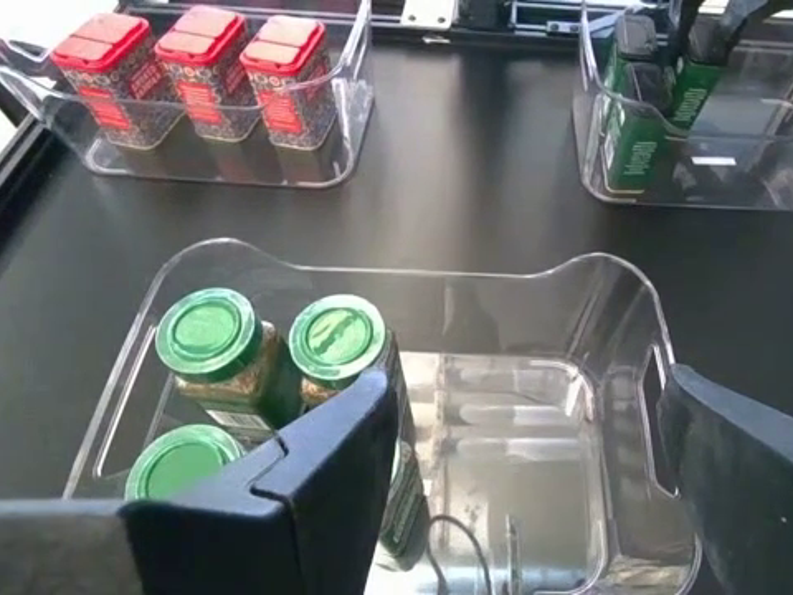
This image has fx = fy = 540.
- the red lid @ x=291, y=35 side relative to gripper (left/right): Left
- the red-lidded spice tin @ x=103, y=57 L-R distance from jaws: 28.8 centimetres to the left
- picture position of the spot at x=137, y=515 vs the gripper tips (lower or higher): Lower
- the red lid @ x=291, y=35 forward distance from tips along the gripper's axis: 36.5 centimetres
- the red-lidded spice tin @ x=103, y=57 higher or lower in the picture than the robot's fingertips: Higher
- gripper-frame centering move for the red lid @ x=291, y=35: 15.7 centimetres to the left, 11.0 centimetres up
